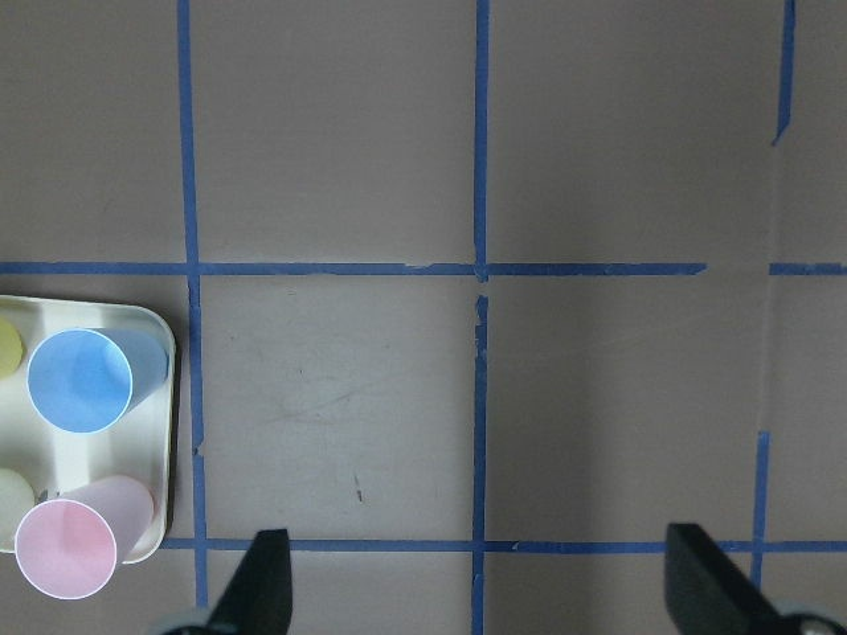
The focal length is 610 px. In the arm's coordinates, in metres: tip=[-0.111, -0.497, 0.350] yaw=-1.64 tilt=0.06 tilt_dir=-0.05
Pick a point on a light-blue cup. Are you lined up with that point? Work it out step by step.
Light-blue cup: pixel (89, 376)
Where the gripper would land: (446, 367)
Error right in the picture ~ -0.288 m
Error up in the picture ~ 0.002 m
Picture right, in the arm's axes = (cos(yaw), sin(yaw)) = (cos(-1.64), sin(-1.64)) = (-0.069, -0.998)
Picture up, in the arm's axes = (-sin(yaw), cos(yaw)) = (0.998, -0.069)
Move = error right * picture right + error up * picture up = -0.288 * (-0.069, -0.998) + 0.002 * (0.998, -0.069) = (0.022, 0.287) m
Goal = tip + move = (-0.111, -0.497) + (0.022, 0.287) = (-0.089, -0.210) m
Length of the move = sqrt(0.022**2 + 0.287**2) = 0.288 m
Lined up (within 0.02 m)? 0.288 >= 0.02, so no
